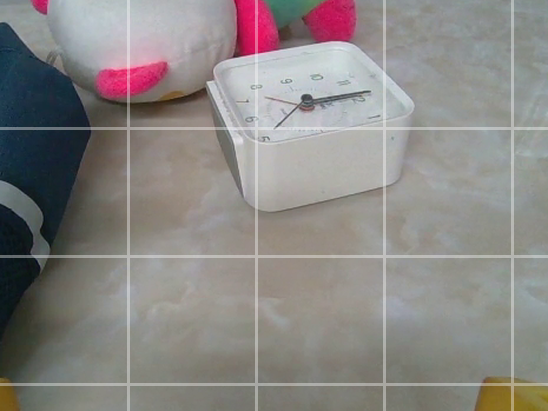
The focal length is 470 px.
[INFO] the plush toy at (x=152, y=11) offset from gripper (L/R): left by 5 centimeters
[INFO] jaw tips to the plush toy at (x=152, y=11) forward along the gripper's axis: 20 centimeters
